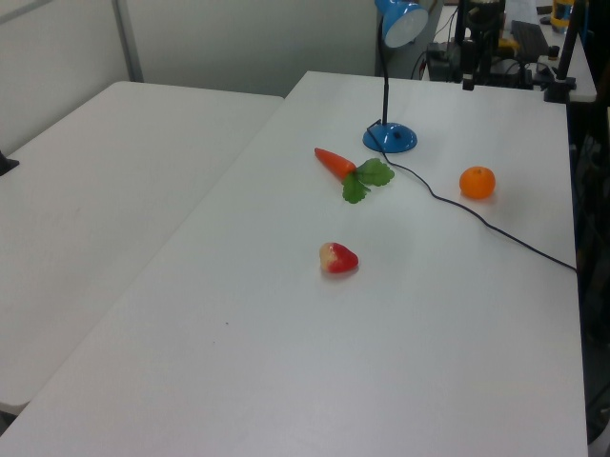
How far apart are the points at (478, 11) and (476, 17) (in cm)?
1.1
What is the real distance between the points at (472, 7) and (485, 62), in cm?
15.3
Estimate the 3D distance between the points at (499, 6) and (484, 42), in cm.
7.0
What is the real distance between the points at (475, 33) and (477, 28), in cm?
1.1
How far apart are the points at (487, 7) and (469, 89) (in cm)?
15.2
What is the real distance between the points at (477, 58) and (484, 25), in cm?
6.1
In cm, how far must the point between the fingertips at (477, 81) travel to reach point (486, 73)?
4.3
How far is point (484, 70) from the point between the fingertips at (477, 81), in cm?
4.3
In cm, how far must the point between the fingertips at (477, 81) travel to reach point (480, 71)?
4.4
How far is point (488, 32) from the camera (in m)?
1.116
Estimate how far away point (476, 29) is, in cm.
108.2
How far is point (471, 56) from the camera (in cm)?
107.9
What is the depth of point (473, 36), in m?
1.091
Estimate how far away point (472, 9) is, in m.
1.068
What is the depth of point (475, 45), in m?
1.068
